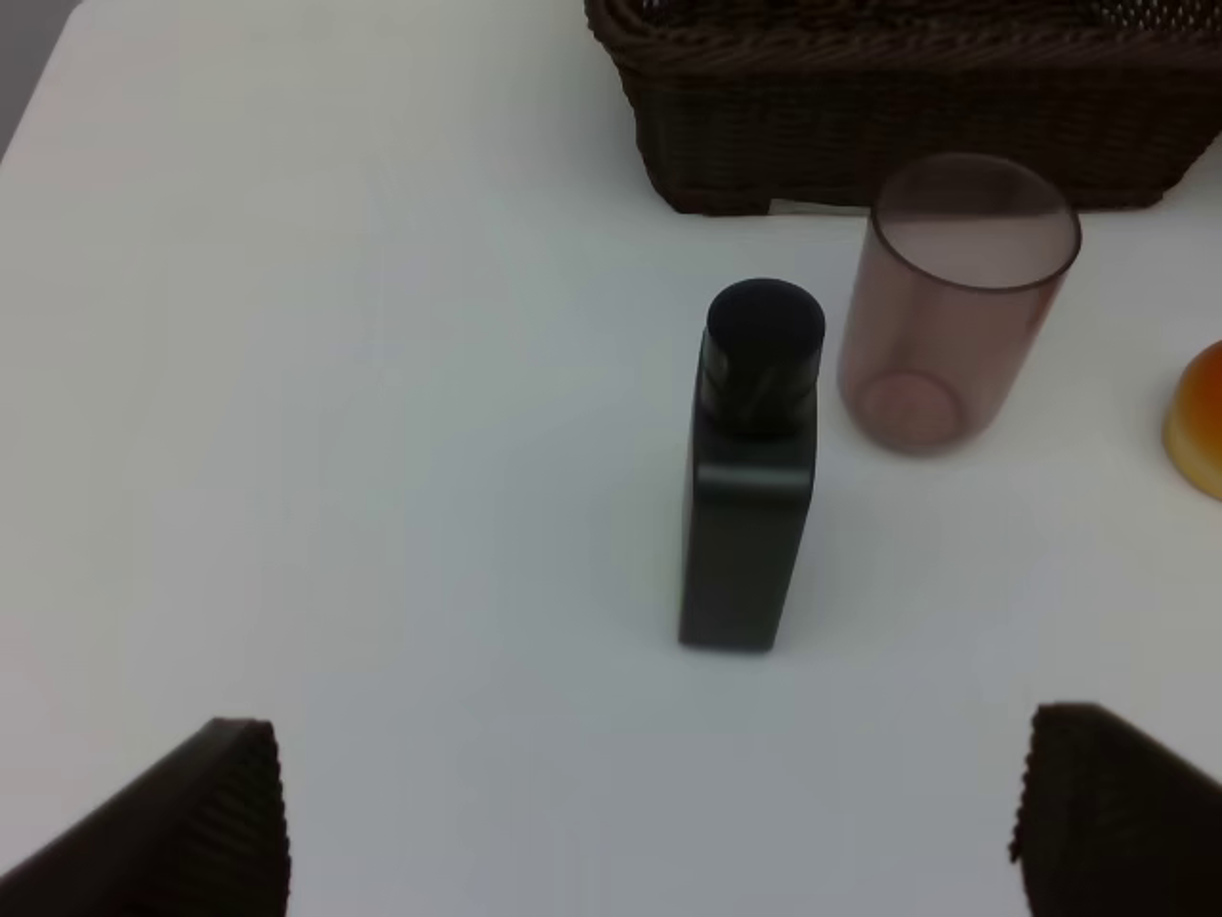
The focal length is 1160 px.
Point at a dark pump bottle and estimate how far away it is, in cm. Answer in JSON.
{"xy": [751, 476], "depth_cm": 31.3}
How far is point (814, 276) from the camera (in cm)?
49.0
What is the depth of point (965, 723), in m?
0.371
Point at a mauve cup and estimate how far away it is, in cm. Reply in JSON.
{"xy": [949, 306], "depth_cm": 36.6}
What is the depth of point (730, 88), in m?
0.439
